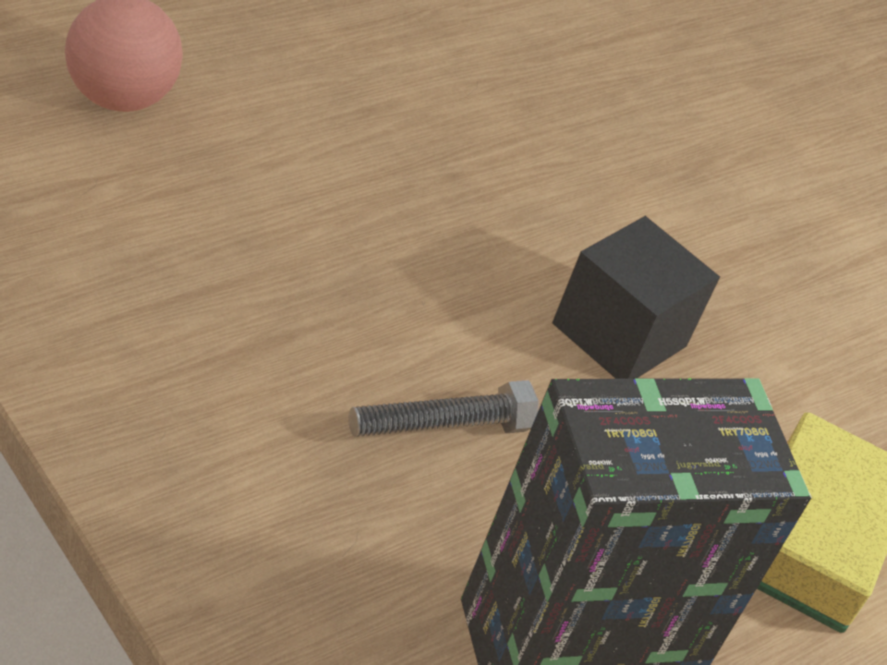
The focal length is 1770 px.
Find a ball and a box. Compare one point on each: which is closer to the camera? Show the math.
Ball: pixel (123, 54), depth ~ 98.9 cm
Box: pixel (634, 524), depth ~ 71.2 cm
Comparison: 71.2 < 98.9
Closer to the camera: box
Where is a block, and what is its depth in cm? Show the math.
Pixel: (635, 299)
Edge pixels: (588, 354), (679, 243)
Size in pixels = sqrt((679 - 588)**2 + (354 - 243)**2) = 144 px
True size ~ 7.9 cm
Distance from the camera = focal length * true size / size in pixels = 1770 * 7.9 / 144 = 97.1 cm
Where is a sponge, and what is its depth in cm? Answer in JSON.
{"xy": [832, 525], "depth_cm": 89.1}
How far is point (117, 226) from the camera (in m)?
0.970
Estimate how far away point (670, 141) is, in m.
1.143
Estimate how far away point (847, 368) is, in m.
1.031
